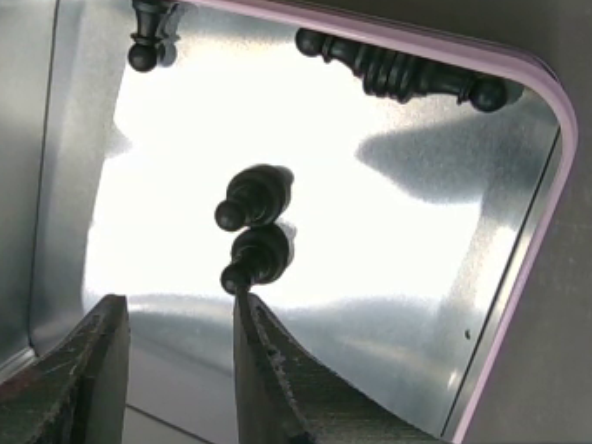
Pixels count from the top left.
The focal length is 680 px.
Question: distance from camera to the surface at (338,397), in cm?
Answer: 9.2 centimetres

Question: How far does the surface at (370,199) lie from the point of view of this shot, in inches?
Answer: 9.3 inches

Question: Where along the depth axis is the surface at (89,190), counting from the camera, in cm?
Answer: 27.0 centimetres

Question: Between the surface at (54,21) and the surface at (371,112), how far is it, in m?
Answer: 0.125 metres

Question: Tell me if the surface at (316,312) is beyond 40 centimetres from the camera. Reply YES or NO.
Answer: NO

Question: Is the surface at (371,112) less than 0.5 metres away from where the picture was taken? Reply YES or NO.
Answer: YES

